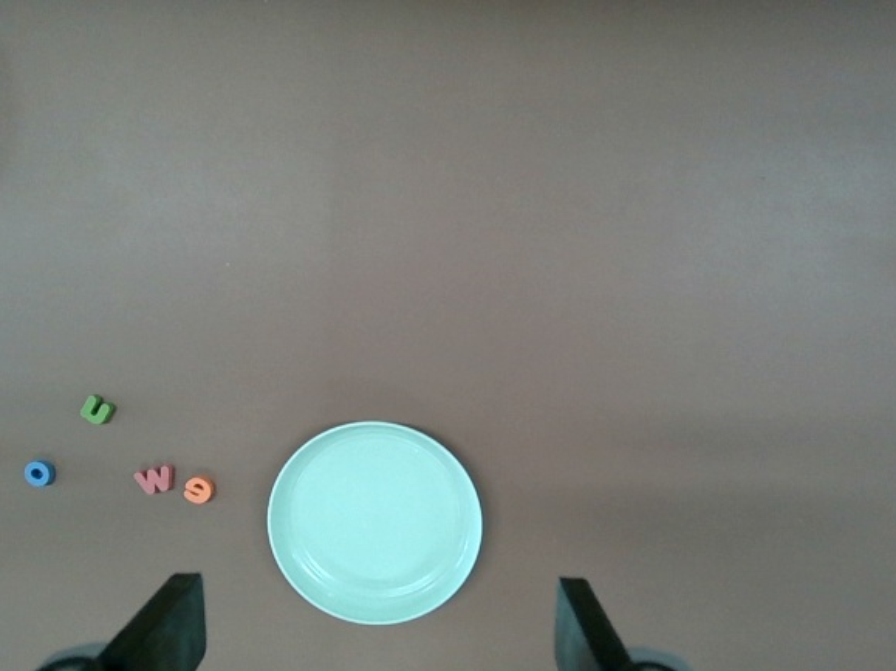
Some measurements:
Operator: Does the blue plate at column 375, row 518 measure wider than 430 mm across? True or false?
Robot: false
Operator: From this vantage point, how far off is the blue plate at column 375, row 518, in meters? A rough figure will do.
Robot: That's 0.57 m.
